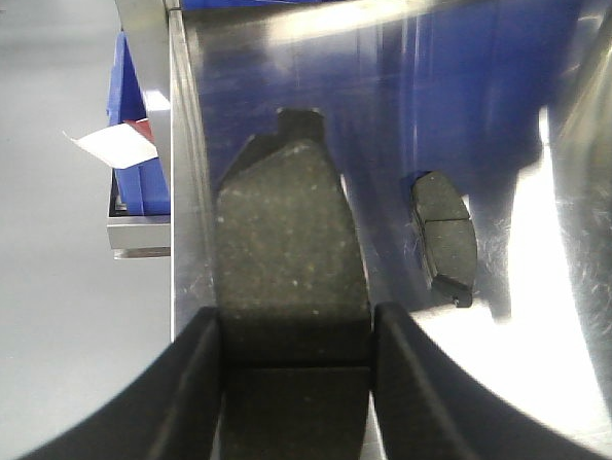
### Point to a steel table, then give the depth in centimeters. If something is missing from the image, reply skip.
<558, 297>, 33.8 centimeters

